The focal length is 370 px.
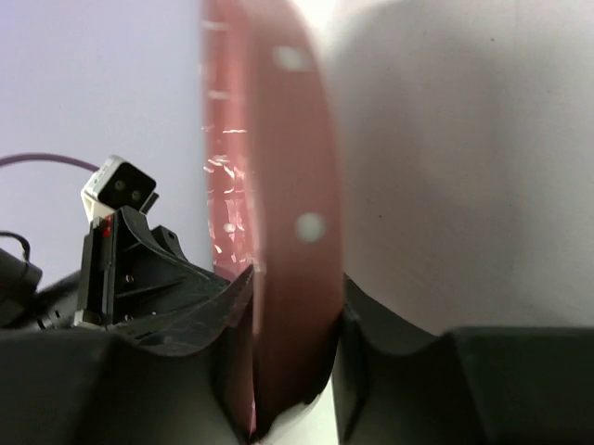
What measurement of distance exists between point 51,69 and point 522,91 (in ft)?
1.939

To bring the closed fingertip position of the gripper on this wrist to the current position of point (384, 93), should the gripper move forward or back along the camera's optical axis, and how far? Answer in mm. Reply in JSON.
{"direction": "forward", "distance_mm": 23}

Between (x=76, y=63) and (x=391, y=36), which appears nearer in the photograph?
(x=391, y=36)

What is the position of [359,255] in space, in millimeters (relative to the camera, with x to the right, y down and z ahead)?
(36, 19, 203)

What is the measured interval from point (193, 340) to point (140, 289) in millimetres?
193

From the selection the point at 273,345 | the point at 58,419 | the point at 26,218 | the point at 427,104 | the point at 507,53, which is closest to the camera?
the point at 58,419

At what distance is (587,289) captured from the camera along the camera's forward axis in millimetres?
94

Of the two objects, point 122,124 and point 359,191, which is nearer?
point 359,191

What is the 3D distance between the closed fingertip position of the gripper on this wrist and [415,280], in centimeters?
5.4

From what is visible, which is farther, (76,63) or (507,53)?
(76,63)

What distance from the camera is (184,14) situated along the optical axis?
21.05 inches

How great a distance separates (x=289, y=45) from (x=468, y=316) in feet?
0.360

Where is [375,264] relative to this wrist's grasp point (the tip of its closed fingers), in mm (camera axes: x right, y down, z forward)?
(42, 2, 39)

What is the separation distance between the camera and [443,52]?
136 millimetres

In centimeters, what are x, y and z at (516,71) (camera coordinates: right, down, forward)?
(6.7, -4.5, 10.9)

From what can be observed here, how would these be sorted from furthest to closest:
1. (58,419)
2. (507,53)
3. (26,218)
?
(26,218) → (507,53) → (58,419)

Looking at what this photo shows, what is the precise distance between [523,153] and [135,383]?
11.6 centimetres

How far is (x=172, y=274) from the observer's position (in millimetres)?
249

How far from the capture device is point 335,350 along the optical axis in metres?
0.096

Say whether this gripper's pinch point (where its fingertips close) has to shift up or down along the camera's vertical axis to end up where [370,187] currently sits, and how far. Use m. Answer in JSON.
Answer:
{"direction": "up", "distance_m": 0.038}

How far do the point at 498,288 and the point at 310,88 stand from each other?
0.089 metres

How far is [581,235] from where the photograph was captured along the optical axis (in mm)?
95

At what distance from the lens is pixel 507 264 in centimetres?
11.6

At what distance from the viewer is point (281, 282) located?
86 millimetres

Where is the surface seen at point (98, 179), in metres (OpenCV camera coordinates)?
(-0.163, -0.035, 0.304)

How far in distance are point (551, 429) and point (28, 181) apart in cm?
66.7

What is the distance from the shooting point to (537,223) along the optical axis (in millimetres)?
106
